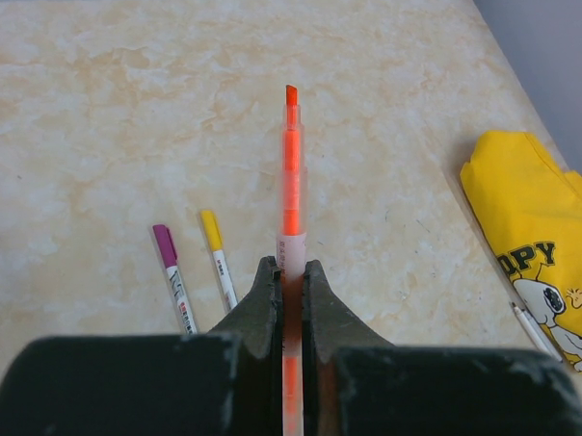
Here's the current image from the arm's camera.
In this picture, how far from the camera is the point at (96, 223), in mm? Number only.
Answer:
341
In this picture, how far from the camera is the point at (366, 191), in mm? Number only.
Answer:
468
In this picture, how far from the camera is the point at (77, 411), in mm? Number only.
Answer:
31
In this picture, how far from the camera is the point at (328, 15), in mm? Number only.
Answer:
543
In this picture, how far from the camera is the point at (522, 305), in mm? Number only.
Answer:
502
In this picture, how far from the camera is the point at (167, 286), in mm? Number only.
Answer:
347
